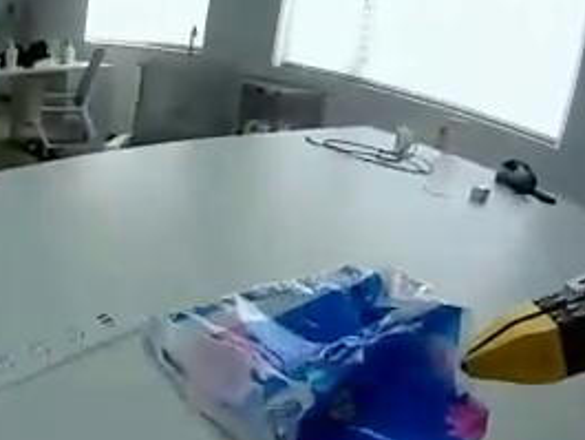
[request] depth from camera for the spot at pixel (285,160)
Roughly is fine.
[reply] Roughly 48 in.
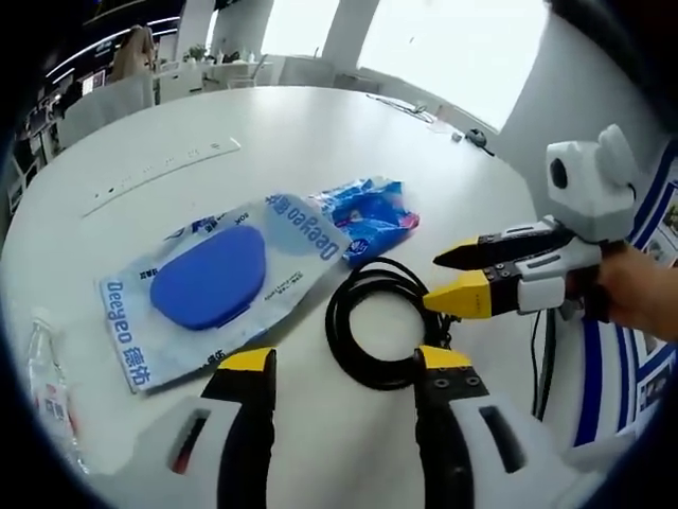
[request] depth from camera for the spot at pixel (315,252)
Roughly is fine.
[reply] Roughly 7 in.
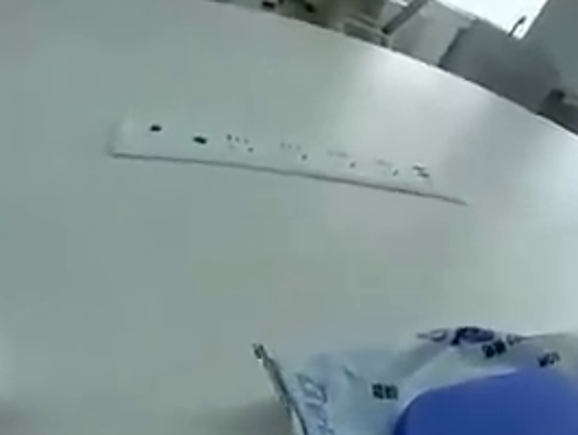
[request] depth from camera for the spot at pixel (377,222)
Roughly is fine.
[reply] Roughly 12 in.
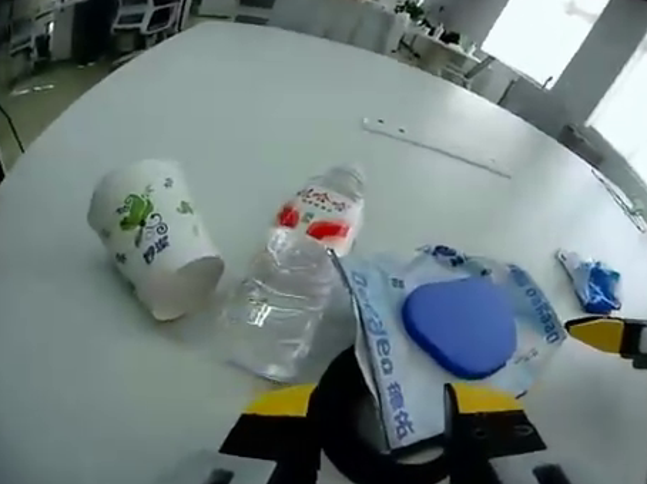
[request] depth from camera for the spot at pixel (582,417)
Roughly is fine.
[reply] Roughly 7 in.
